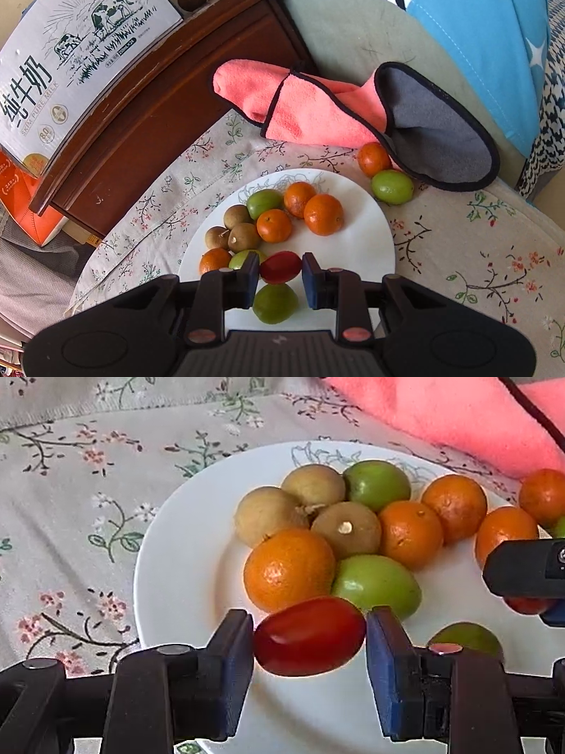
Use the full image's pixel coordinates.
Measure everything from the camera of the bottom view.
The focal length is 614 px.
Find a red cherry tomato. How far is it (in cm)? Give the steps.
Location: (310, 635)
Edge pixels: (298, 603), (322, 674)
Size in the image = sqrt((322 - 298)^2 + (674 - 603)^2) = 75 px
Real size ≈ 1.8 cm
Depth = focal length * real size / size in the image = 614 * 1.8 / 75 = 14.7 cm
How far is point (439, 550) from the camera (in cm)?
26.0
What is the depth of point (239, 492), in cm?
26.6
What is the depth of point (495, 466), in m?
0.350
